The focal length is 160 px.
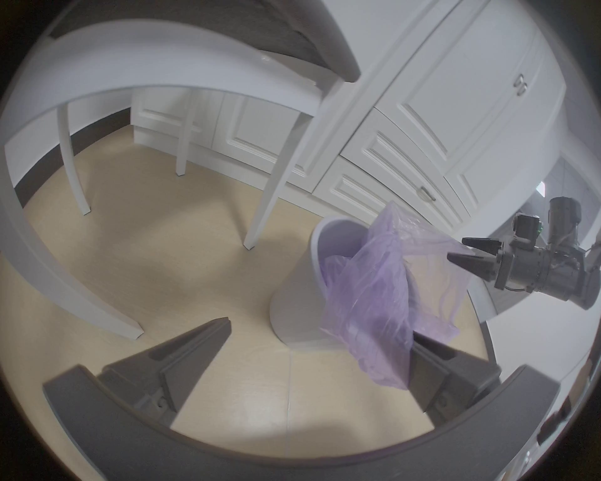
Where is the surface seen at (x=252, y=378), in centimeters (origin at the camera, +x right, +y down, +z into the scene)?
(-9.2, 26.9, 25.1)

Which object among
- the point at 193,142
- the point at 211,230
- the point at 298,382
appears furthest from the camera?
the point at 193,142

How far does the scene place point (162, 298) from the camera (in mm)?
255

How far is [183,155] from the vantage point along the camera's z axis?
0.411 meters

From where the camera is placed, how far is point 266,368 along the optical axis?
0.904ft

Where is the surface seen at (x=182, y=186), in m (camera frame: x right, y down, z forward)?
(-0.380, -0.175, 0.437)

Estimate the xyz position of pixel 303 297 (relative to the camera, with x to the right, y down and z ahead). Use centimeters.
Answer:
(0.4, 7.8, 21.6)

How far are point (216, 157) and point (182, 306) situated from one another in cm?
49.9

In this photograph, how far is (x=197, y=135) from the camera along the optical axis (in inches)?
17.15

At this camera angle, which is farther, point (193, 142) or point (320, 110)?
point (193, 142)

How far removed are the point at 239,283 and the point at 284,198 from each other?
39.8cm

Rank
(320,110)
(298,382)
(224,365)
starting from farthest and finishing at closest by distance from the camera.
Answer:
(298,382) → (224,365) → (320,110)

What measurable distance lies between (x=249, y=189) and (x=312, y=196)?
0.247 m

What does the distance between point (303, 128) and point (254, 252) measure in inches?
12.74

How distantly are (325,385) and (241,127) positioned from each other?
746 mm

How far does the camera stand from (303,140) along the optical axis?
23.0 cm

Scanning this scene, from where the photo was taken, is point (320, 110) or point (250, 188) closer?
point (320, 110)

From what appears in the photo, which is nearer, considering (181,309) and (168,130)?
(181,309)

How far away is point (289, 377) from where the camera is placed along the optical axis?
282mm

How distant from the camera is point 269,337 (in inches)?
12.59

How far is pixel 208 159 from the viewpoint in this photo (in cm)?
51.3

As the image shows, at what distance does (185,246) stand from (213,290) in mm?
130

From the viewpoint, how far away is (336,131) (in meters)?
0.428
